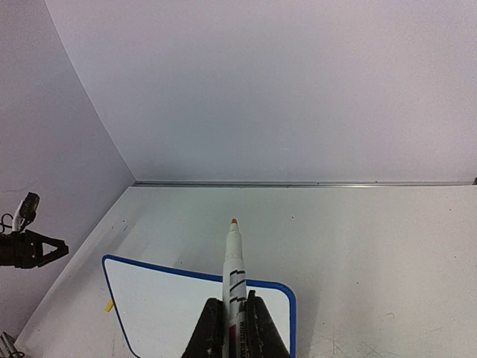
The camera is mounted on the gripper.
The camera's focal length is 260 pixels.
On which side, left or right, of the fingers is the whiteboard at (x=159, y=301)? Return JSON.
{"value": "left"}
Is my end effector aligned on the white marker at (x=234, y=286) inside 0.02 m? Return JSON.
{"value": true}
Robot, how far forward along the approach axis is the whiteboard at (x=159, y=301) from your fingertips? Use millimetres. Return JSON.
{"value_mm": 142}
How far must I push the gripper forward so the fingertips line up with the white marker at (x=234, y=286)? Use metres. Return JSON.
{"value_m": 0.006}
